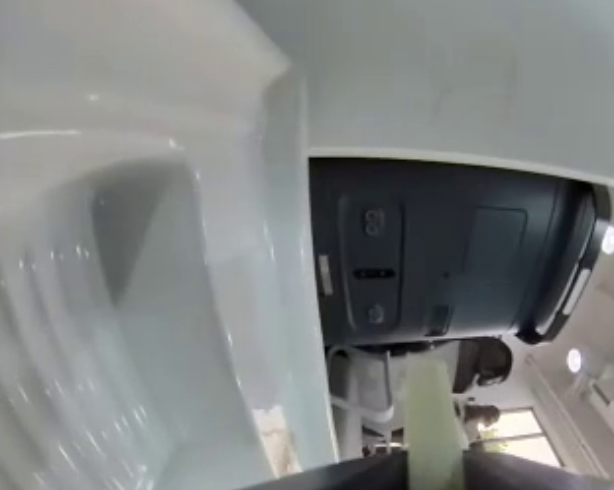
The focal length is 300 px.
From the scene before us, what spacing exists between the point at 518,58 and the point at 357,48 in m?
0.129

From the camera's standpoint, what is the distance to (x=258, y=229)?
0.221m

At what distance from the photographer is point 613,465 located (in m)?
2.125

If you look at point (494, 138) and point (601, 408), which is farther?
point (601, 408)

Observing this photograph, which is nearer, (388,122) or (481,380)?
(388,122)

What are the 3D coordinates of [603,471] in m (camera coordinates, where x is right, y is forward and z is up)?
(4.389, 2.162, -3.484)

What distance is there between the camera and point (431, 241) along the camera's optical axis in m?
0.543

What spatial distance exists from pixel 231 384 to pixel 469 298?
0.573 meters

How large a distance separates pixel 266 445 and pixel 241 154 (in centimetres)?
20.3

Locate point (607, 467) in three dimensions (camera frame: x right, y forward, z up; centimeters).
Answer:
(447.5, 216.0, -343.1)

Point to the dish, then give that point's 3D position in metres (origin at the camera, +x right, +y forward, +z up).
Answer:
(431, 451), at (0.041, 0.084, -0.075)

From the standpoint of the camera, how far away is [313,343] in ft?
0.868

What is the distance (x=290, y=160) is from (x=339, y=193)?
1.057ft

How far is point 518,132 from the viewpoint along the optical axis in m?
0.207

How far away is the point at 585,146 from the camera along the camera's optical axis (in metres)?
0.190

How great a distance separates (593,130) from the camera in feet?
0.605

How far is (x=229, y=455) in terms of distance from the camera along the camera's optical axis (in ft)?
0.639
